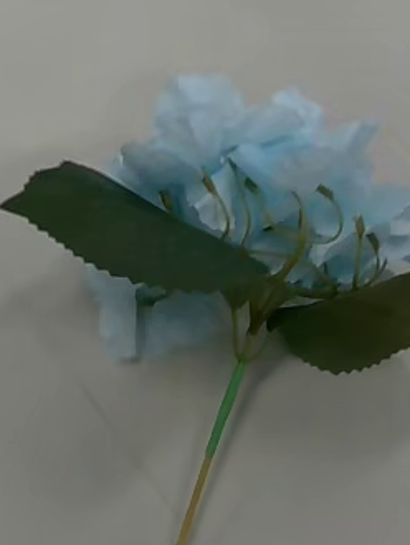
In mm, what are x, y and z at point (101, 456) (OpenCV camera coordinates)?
(-45, 80, 278)

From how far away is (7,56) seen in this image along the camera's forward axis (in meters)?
0.34

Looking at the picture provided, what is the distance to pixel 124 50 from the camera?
0.37 meters

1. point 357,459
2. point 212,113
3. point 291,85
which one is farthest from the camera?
point 291,85

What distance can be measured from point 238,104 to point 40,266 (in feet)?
0.39

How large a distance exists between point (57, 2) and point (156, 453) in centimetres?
25.7

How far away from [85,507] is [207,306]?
108 millimetres

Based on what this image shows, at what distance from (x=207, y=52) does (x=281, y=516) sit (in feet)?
0.86

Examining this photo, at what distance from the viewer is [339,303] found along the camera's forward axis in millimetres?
289

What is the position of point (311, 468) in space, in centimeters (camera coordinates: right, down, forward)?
(5.0, 9.3, 31.1)

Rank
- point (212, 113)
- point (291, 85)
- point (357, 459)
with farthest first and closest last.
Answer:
point (291, 85)
point (357, 459)
point (212, 113)

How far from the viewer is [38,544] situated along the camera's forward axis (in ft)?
0.84

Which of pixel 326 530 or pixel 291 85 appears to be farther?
pixel 291 85

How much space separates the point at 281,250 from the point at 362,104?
19.0 centimetres

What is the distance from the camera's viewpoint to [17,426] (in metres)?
0.27

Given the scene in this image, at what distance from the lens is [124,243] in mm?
232

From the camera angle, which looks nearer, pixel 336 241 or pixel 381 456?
pixel 336 241

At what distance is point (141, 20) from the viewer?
38.4 cm

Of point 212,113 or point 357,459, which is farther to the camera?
point 357,459

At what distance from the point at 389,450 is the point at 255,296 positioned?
0.372 feet

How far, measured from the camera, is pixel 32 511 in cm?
25.9

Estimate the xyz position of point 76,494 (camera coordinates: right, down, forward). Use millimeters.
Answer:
(-54, 94, 268)

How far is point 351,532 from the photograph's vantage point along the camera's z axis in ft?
1.00
